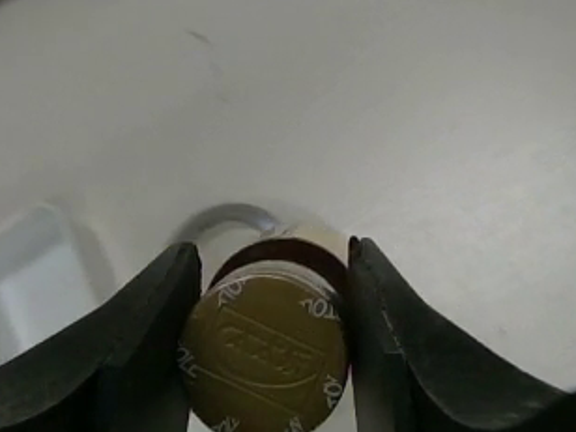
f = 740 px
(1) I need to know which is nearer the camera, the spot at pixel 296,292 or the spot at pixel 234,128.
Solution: It's the spot at pixel 296,292.
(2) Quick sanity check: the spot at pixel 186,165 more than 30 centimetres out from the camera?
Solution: yes
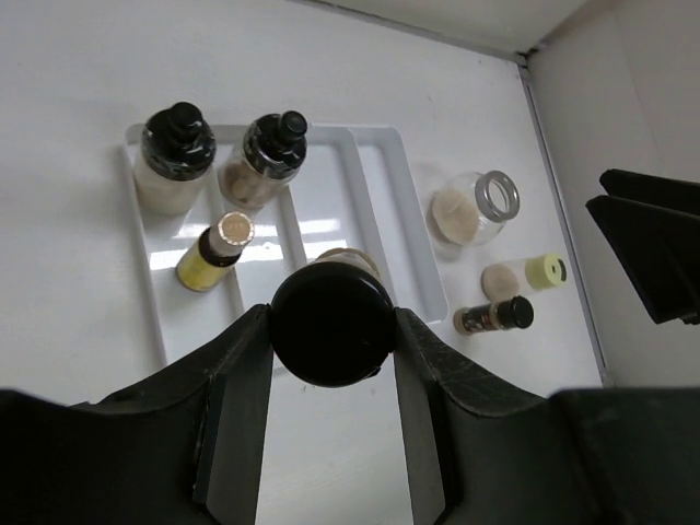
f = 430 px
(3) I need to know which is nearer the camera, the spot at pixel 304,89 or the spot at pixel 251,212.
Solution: It's the spot at pixel 251,212.
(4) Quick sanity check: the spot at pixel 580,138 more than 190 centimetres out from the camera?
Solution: no
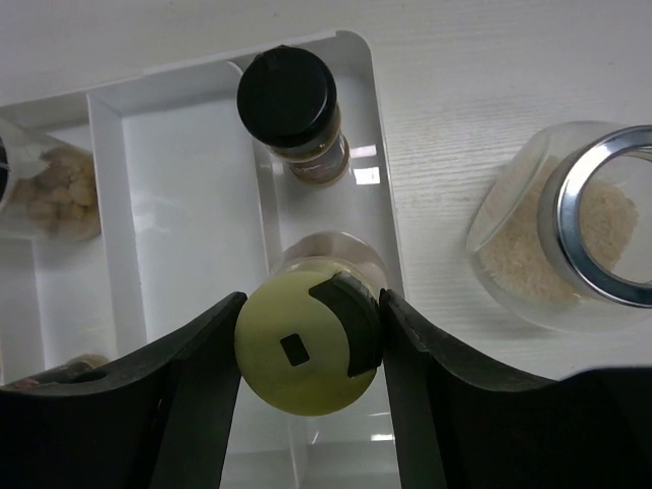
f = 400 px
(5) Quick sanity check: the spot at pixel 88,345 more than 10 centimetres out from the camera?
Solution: yes
